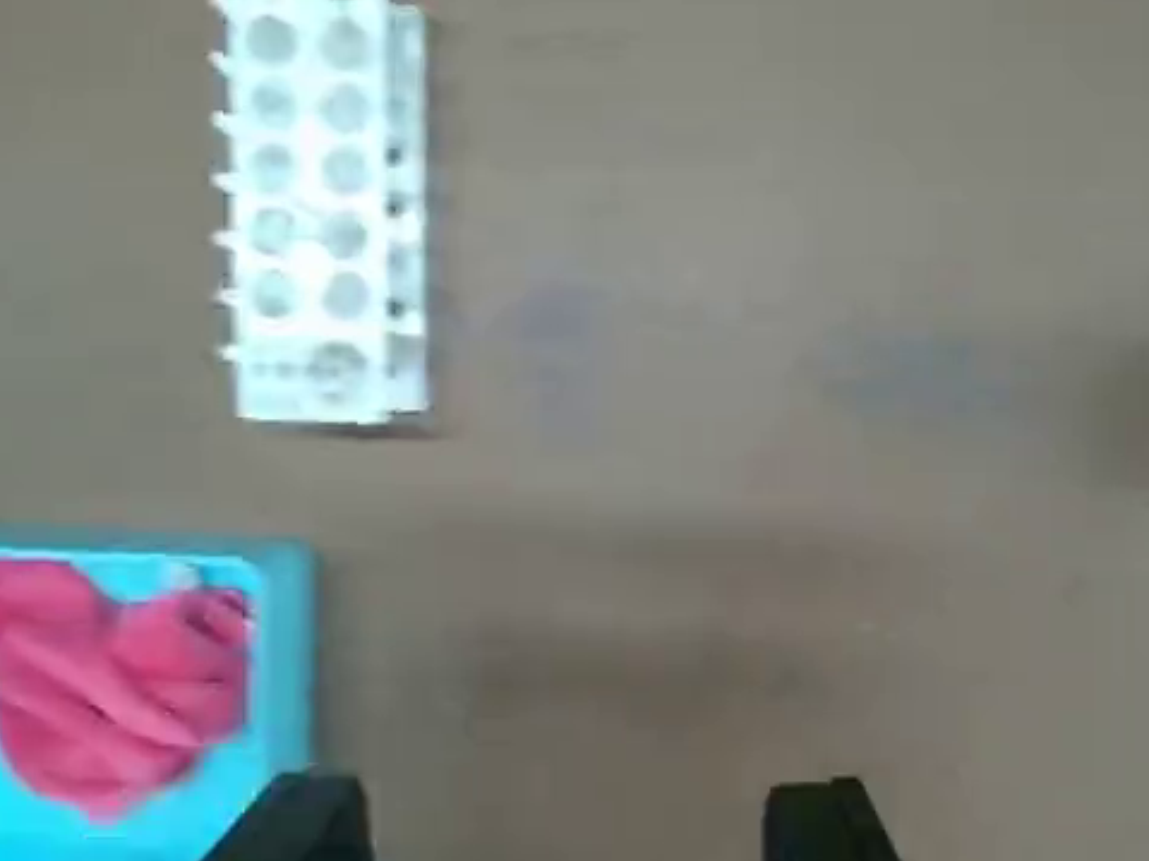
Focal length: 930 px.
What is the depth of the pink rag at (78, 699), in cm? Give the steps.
Physical size ≈ 12.9 cm
Edges: (73, 803), (84, 576)
Apparent size = √((84 - 73)² + (803 - 576)²) = 227 px
Depth = focal length · physical size / apparent size = 930 · 12.9 / 227 = 52.9 cm
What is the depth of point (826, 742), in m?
0.57
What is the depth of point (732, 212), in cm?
52.3
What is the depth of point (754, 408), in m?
0.54
